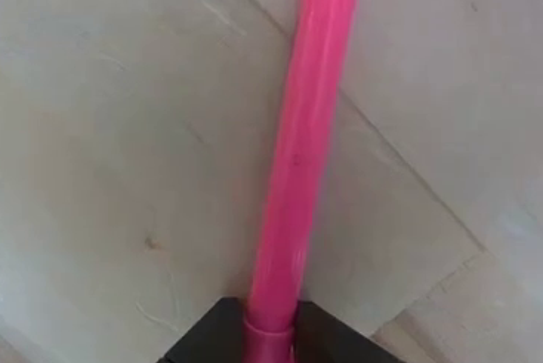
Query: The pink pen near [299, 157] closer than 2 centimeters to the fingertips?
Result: No
